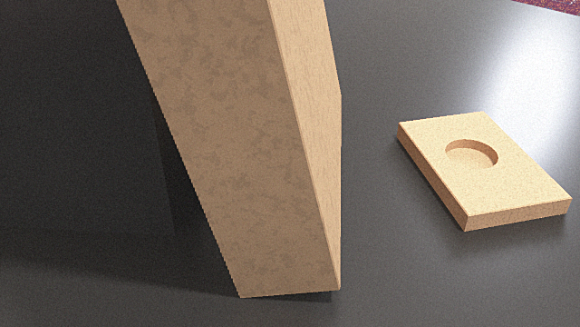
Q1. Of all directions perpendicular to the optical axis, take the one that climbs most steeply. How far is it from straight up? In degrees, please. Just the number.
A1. 37

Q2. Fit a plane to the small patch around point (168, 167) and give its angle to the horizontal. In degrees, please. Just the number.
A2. 90

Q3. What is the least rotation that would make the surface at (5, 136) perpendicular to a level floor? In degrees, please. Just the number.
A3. 0

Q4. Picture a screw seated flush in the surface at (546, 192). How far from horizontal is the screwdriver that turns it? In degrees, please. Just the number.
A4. 90

